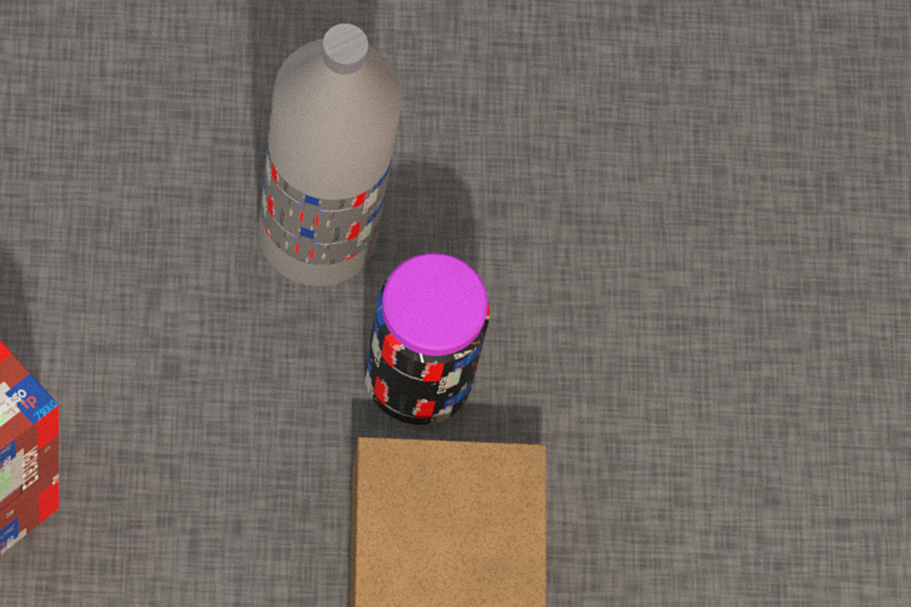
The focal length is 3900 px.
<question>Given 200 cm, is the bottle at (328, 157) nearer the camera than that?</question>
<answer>No.</answer>
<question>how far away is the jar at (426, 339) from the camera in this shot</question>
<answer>269 cm.</answer>
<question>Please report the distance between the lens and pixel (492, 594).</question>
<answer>271 cm.</answer>
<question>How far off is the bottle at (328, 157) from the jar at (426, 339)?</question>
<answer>15 cm.</answer>
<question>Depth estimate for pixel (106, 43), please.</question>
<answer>292 cm.</answer>
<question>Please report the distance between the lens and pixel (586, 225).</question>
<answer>290 cm.</answer>
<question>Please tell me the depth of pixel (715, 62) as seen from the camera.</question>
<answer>296 cm.</answer>
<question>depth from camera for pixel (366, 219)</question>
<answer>278 cm.</answer>
